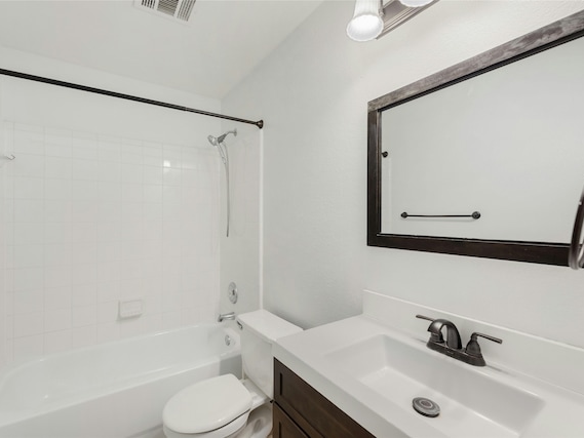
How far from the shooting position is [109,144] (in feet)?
6.80

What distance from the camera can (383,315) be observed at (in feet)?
3.75

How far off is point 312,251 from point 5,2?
6.86 ft

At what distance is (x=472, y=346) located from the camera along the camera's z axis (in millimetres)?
847

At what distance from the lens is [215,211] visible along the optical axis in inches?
101

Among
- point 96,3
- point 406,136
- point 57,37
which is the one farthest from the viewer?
point 57,37

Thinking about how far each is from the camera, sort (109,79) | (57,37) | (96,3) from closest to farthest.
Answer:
(96,3) → (57,37) → (109,79)

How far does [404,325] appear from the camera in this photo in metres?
1.07

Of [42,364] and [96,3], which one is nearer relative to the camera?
[96,3]

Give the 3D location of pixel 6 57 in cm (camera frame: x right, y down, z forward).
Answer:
(-191, -108, 172)

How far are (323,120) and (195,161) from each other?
148 cm

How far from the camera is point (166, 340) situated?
2.23 m

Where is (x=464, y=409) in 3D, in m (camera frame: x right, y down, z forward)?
(0.48, 0.54, 0.79)

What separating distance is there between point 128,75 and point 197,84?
529 millimetres

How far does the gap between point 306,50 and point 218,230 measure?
1.67m

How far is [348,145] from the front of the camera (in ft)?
4.31

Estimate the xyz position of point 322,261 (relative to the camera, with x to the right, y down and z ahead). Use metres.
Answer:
(0.16, 0.22, 1.45)

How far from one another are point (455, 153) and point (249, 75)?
1.68 meters

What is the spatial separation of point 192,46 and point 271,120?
2.31 ft

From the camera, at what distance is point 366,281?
124 cm

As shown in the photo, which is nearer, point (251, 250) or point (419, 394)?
point (419, 394)

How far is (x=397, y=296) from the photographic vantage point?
1123 millimetres

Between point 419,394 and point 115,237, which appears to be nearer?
point 419,394
